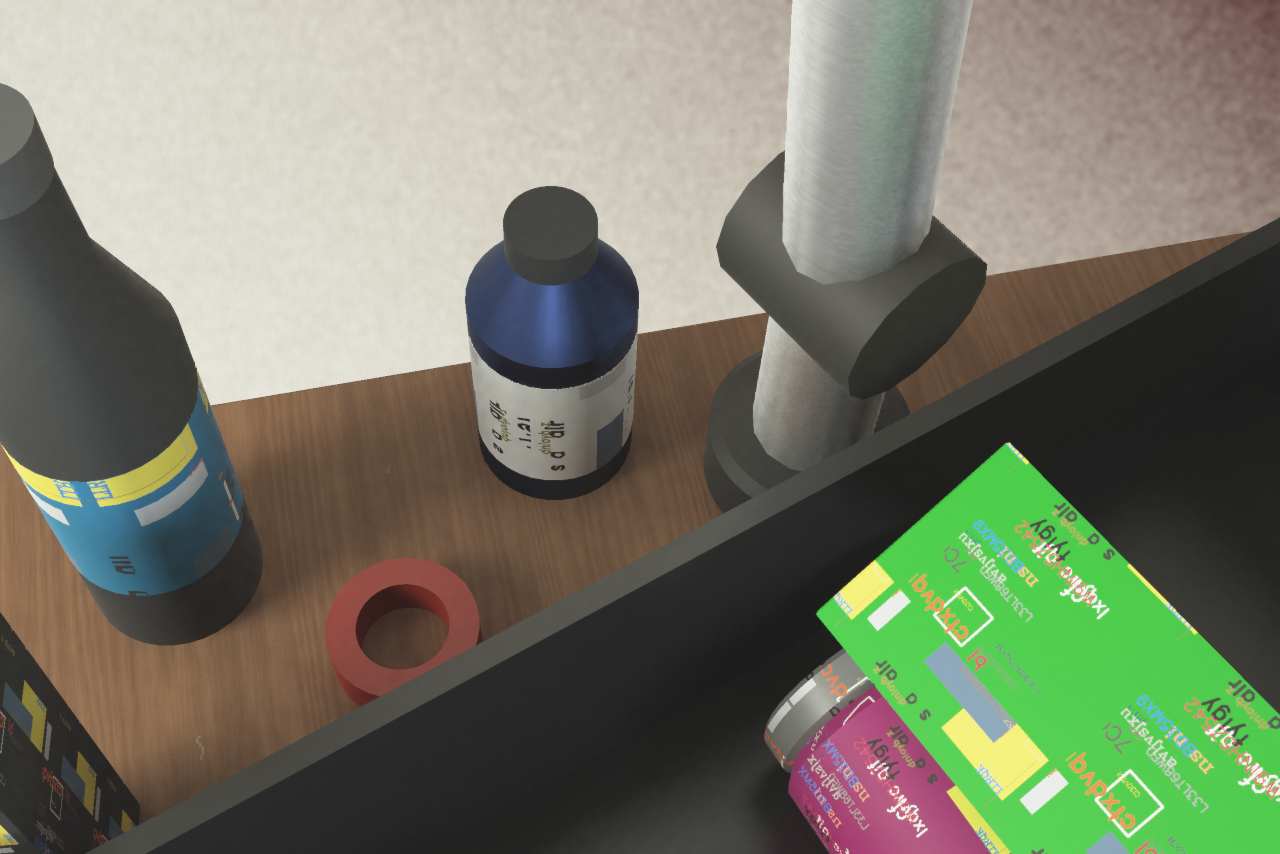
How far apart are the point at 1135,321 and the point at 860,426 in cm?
9.7

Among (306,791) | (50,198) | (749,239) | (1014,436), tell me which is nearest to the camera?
(50,198)

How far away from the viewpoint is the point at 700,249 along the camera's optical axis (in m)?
1.610

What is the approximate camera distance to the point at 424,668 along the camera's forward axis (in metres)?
0.531

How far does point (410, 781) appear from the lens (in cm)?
45.6

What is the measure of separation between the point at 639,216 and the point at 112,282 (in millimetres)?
1226

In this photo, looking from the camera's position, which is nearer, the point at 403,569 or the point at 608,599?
the point at 608,599

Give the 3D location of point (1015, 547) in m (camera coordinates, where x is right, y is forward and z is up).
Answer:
(0.087, 0.365, -0.028)

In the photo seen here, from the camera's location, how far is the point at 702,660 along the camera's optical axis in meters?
0.516

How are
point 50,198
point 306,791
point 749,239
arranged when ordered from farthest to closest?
point 749,239, point 306,791, point 50,198

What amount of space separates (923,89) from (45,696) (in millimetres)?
282

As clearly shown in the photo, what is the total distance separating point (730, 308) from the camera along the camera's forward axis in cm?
157.2

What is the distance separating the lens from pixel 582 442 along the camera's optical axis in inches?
21.96

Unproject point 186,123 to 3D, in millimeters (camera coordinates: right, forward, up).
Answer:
(-482, 1676, 322)

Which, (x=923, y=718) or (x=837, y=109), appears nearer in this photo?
(x=923, y=718)

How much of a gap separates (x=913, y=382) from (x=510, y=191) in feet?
3.518

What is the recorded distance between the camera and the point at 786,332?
1.618ft

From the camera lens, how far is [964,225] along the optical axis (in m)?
1.638

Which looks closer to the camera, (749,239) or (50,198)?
(50,198)

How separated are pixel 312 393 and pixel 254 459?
35 mm

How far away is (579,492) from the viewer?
588mm

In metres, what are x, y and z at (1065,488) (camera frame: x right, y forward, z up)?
(0.160, 0.594, -0.023)

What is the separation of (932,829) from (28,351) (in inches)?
11.13
